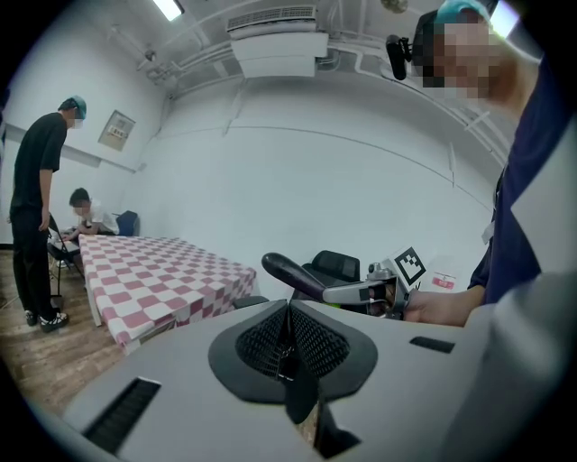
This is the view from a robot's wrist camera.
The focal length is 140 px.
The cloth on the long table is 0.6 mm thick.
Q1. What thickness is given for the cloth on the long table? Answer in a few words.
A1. 0.6 mm

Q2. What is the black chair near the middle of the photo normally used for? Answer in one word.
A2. Sitting

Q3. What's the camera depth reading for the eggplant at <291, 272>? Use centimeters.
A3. 23.4

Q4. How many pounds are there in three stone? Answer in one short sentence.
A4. There are 42 pounds in three stone.

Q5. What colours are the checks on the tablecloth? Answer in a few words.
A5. Dull pinkish red and white

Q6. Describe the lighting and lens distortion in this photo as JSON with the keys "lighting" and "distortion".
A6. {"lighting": "bright indoor ceiling lights", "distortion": "strong fisheye"}

